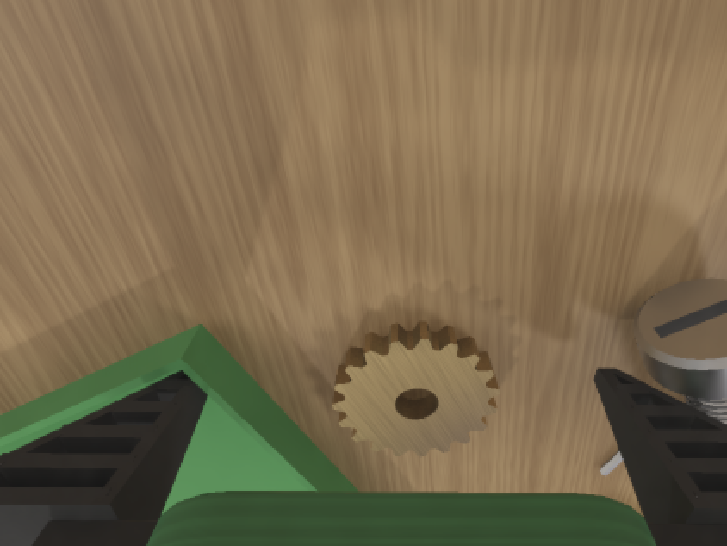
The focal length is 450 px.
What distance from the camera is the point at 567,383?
0.132m

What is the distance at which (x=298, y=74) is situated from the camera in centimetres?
9.3

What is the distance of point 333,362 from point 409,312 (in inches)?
1.10

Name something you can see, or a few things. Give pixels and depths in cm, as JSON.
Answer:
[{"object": "bolt", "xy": [712, 347], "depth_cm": 9.2}, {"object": "gear", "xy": [414, 369], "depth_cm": 12.1}]

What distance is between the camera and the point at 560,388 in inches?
5.25

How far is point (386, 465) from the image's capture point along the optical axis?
155 millimetres

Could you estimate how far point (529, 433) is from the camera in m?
0.144

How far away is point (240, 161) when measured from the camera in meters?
0.103

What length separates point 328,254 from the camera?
0.113 metres

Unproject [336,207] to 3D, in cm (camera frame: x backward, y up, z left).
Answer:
(-10.7, 1.5, 0.6)

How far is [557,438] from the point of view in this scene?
145 mm

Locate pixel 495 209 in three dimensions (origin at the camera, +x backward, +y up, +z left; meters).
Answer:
(-0.105, 0.015, -0.031)
